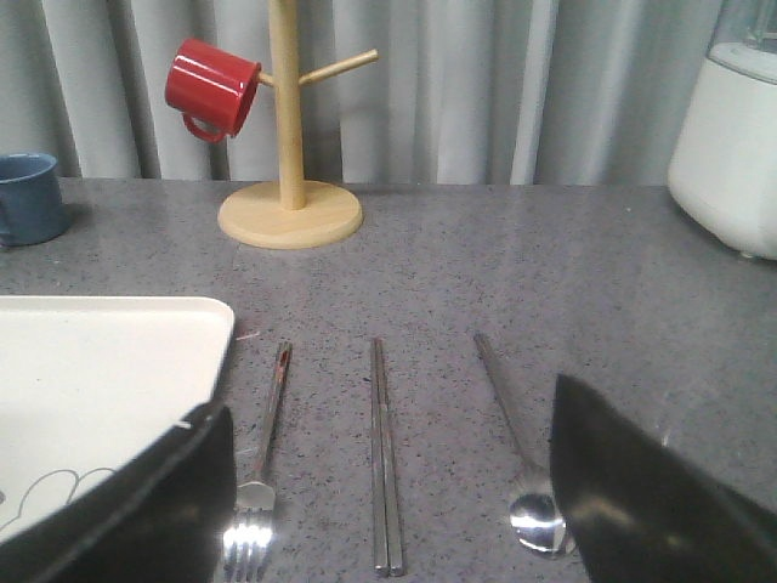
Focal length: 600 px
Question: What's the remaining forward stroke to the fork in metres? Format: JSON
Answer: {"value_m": 0.191}

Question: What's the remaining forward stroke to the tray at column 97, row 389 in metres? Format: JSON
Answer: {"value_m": 0.246}

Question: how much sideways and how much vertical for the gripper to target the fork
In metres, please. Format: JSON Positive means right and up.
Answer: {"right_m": -0.076, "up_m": -0.152}

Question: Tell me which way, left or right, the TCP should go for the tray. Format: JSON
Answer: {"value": "left"}

